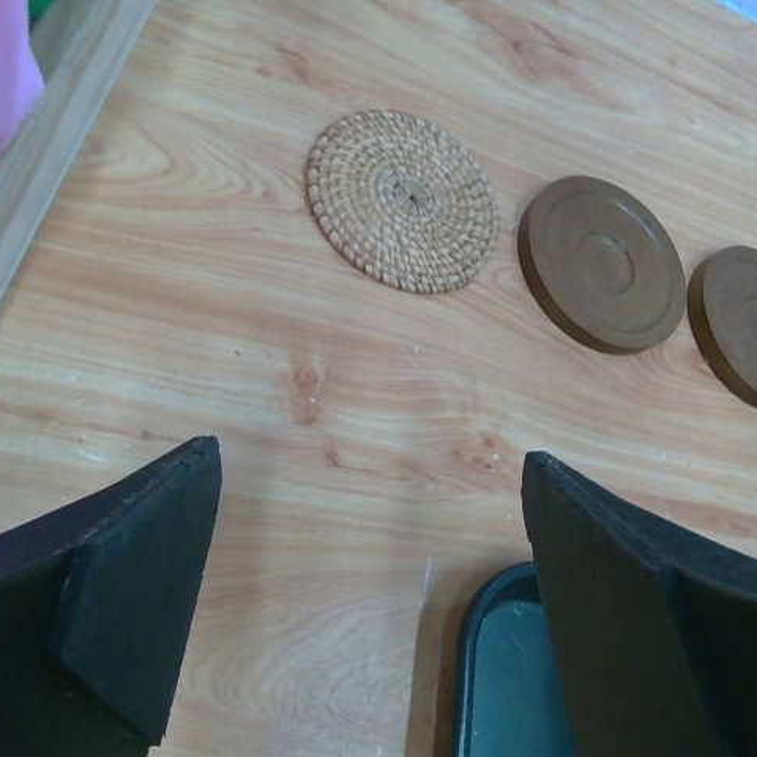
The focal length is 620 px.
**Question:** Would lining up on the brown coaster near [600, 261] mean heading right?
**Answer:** yes

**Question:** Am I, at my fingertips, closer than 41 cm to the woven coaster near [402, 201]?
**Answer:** yes

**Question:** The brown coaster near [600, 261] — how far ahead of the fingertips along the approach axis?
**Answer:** The brown coaster near [600, 261] is 20.0 cm ahead.

